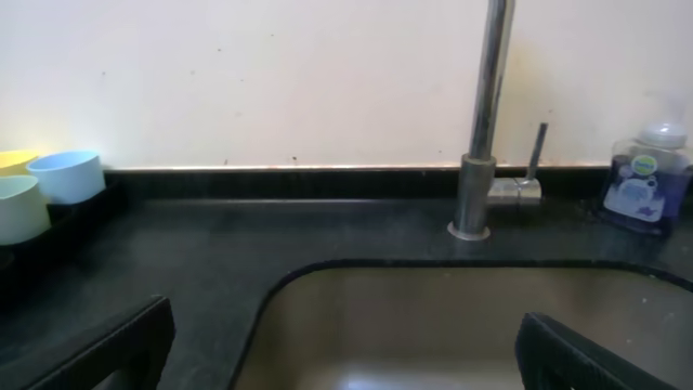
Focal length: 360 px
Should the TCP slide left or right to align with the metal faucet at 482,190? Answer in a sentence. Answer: To reach the metal faucet at 482,190, the hand has to go right.
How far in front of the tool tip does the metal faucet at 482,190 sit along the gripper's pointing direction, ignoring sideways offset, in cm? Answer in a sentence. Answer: Counting only the direction the gripper points, the metal faucet at 482,190 is ahead of the jaw tips by 29.7cm.
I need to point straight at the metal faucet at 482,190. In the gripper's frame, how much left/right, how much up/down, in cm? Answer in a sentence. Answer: In the gripper frame, pointing the fingers straight at the metal faucet at 482,190 calls for a shift of 15.3cm to the right and 10.9cm down.
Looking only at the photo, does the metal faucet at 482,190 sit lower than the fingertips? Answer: No.
